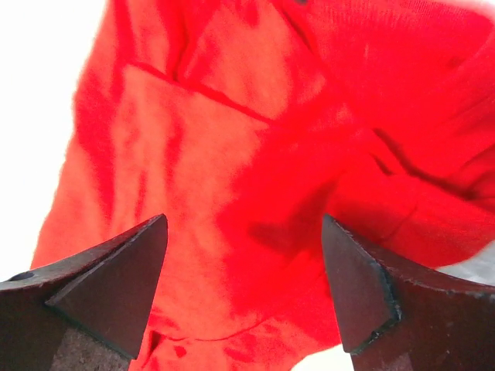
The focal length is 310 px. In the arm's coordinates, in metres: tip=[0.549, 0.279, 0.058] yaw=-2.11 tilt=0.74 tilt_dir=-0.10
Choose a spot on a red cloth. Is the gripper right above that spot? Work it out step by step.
Red cloth: at (246, 119)
Where the gripper would land: (261, 207)
Error right in the picture ≈ -0.009 m
Error up in the picture ≈ 0.048 m
Picture right, in the arm's axes = (cos(yaw), sin(yaw)) = (cos(-2.11), sin(-2.11)) = (-0.513, -0.858)
Picture up, in the arm's axes = (-sin(yaw), cos(yaw)) = (0.858, -0.513)
Move = error right × picture right + error up × picture up = -0.009 × (-0.513, -0.858) + 0.048 × (0.858, -0.513) = (0.046, -0.017) m
Target = tip + move = (0.549, 0.279) + (0.046, -0.017) = (0.595, 0.262) m
Length of the move = √(0.046² + (-0.017)²) = 0.049 m
Lined up (within 0.02 m)? 0.049 ≥ 0.02, so no
